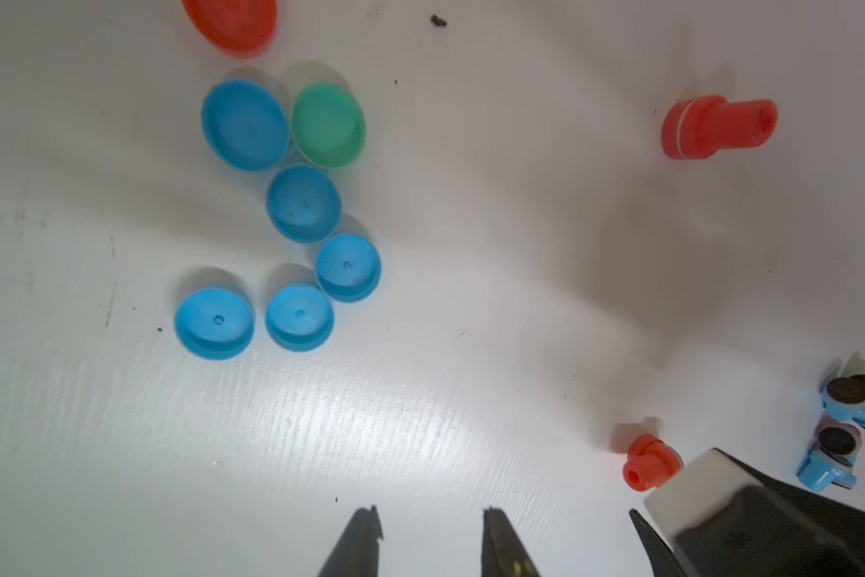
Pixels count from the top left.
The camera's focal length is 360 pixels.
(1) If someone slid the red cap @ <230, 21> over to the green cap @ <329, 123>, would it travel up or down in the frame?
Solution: Down.
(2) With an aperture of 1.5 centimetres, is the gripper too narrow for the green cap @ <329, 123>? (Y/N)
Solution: Y.
